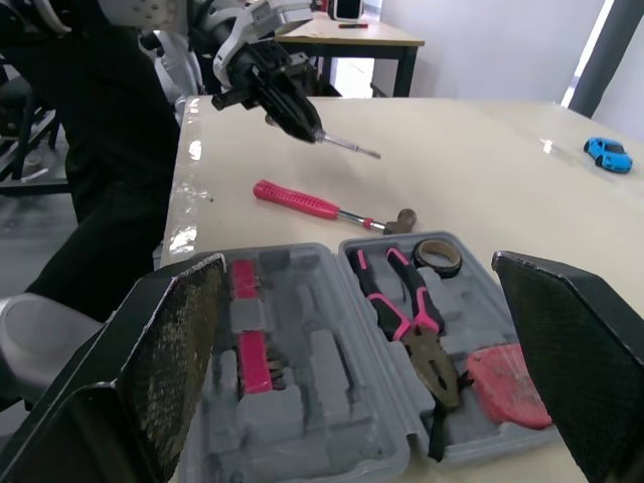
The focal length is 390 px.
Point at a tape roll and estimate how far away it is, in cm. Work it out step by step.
Position in the image: (430, 249)
Edge pixels: (415, 245), (460, 268)
Size in the image = √((460 − 415)² + (268 − 245)²) = 51 px
True size ≈ 4.2 cm
Depth = focal length × true size ÷ size in the image = 390 × 4.2 ÷ 51 = 32.1 cm
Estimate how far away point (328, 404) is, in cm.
23.1
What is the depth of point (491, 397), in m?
0.24
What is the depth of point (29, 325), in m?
0.38
